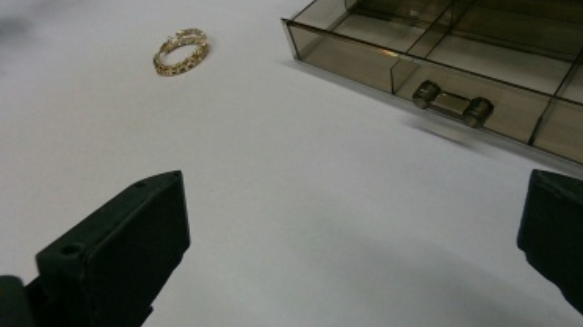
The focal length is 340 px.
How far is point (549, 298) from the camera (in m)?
0.12
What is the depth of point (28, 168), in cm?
21.6
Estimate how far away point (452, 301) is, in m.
0.12
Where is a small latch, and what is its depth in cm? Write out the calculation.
Location: (469, 110)
Edge pixels: (417, 89), (488, 116)
Size in the image = sqrt((488 - 417)**2 + (116 - 89)**2) = 76 px
True size ~ 3.4 cm
Depth = focal length * true size / size in the image = 340 * 3.4 / 76 = 15.2 cm
